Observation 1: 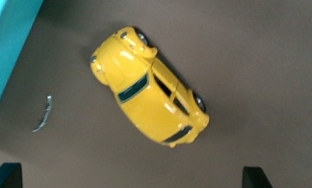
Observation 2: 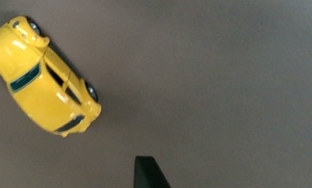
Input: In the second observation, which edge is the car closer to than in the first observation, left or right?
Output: Left
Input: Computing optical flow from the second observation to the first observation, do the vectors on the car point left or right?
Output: Right
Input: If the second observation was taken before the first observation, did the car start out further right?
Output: No
